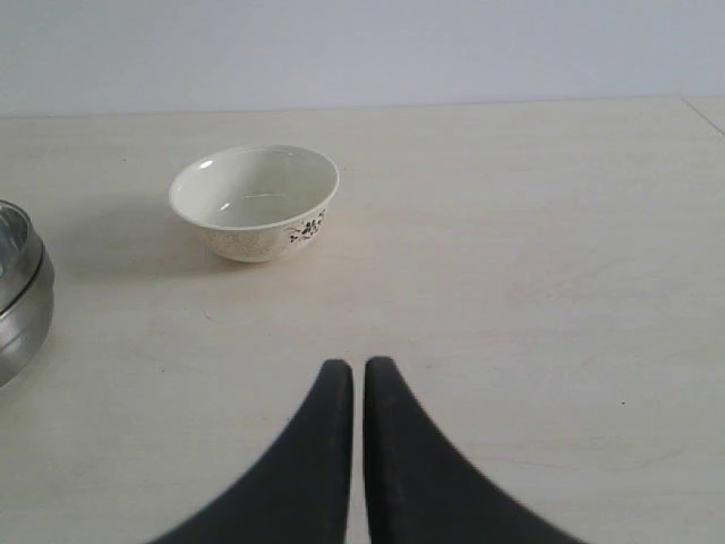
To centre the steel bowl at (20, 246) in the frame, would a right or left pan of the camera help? Left.
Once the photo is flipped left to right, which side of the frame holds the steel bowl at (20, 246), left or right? Right.
